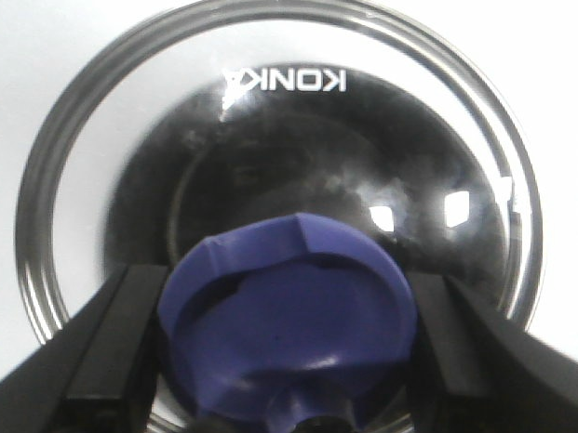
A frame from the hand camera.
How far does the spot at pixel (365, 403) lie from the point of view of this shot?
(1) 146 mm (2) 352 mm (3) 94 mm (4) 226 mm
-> 3
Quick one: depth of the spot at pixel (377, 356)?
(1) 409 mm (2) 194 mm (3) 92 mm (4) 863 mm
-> 3
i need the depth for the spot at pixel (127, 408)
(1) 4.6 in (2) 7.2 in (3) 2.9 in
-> 3
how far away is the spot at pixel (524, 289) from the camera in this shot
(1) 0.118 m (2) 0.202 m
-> 2
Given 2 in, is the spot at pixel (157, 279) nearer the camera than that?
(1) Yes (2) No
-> 2
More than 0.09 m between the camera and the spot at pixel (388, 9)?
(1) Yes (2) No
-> 1
